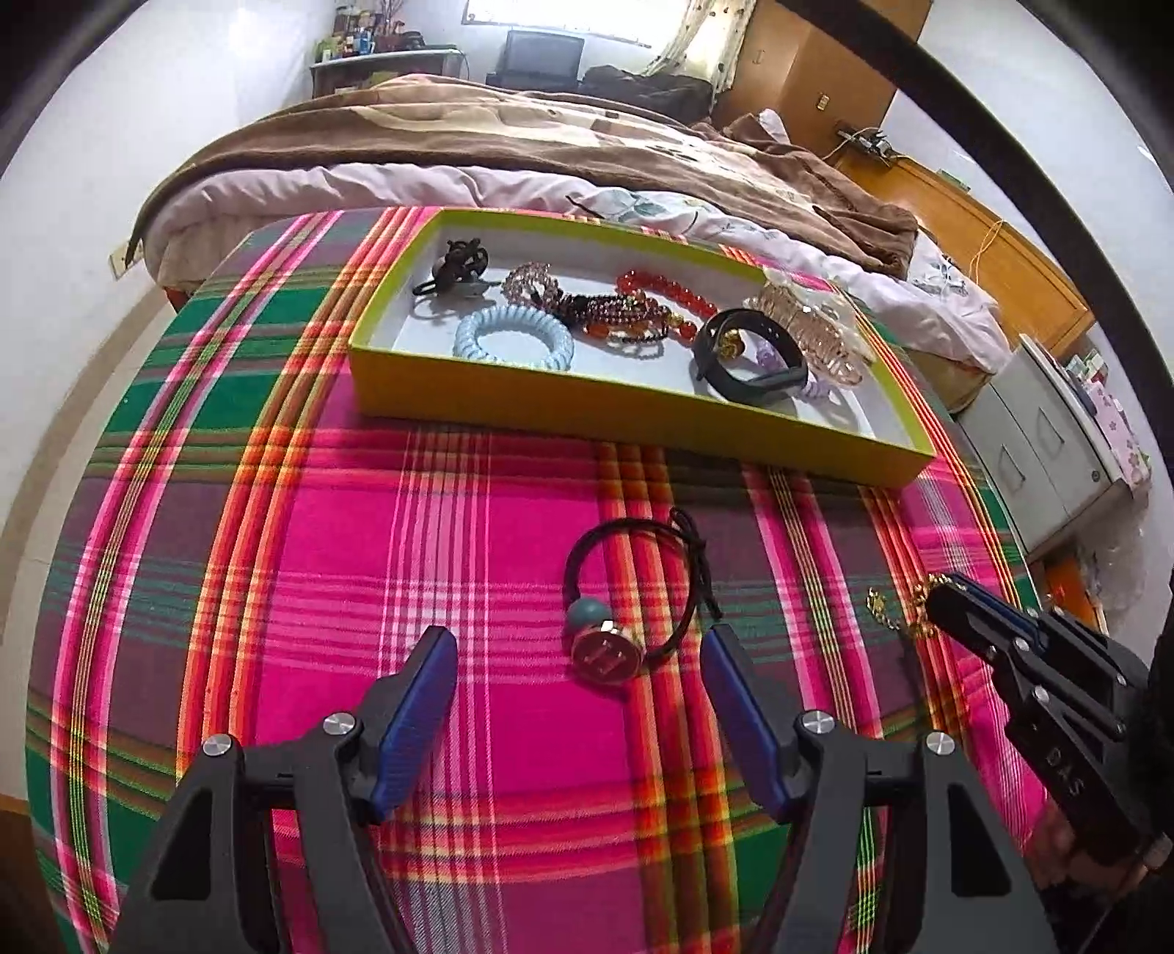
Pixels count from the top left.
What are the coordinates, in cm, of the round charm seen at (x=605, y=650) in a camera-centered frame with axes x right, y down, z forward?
[0.7, 3.8, 12.1]

